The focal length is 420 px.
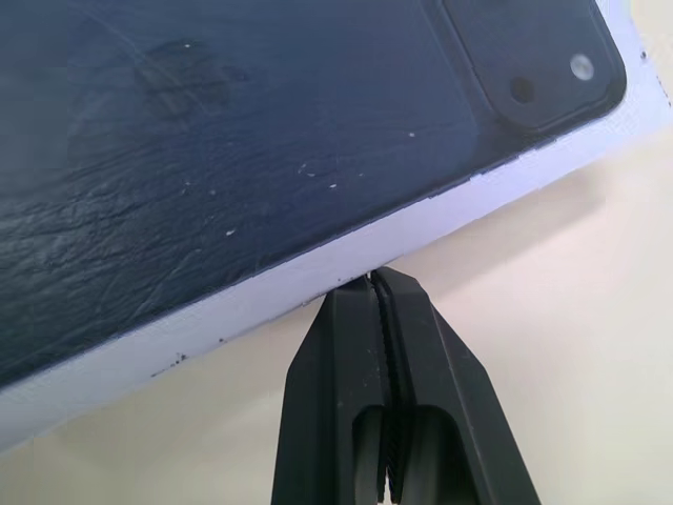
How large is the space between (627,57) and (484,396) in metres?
0.103

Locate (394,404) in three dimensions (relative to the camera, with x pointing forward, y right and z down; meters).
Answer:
(0.063, 0.010, 0.023)

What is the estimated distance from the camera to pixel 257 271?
0.080 meters

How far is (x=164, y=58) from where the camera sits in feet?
0.266

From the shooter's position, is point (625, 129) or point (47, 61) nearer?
point (47, 61)

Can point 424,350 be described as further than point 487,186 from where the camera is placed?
No

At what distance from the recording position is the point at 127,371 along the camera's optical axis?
71 mm

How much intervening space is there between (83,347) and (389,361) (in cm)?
5.3

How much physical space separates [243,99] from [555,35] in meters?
0.082

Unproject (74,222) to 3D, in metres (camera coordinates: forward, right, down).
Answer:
(0.074, -0.046, -0.005)

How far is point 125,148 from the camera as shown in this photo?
0.254 feet

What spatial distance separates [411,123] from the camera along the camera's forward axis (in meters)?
0.092

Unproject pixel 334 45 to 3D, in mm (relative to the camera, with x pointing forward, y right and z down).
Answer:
(92, 1, -46)

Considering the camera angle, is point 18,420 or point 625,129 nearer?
point 18,420

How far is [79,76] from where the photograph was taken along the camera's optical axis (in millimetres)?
77

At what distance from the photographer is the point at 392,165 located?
8.9cm

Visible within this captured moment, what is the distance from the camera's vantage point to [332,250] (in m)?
0.084

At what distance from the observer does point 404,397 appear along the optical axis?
0.062 meters

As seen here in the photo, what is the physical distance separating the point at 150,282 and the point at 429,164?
0.062 m

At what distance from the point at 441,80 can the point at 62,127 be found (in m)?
0.079

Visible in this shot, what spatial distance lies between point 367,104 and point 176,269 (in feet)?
0.175
